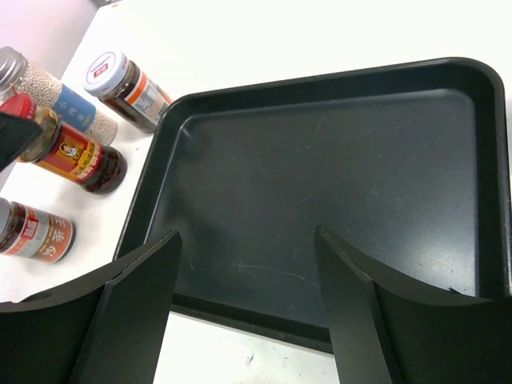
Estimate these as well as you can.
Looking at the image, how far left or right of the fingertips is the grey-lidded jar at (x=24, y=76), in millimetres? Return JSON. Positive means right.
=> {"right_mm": -257}
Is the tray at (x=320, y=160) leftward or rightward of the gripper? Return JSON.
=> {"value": "right"}
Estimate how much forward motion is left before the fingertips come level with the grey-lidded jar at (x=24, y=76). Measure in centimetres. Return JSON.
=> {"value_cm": 24.9}
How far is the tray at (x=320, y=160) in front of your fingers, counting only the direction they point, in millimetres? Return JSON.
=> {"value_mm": 135}
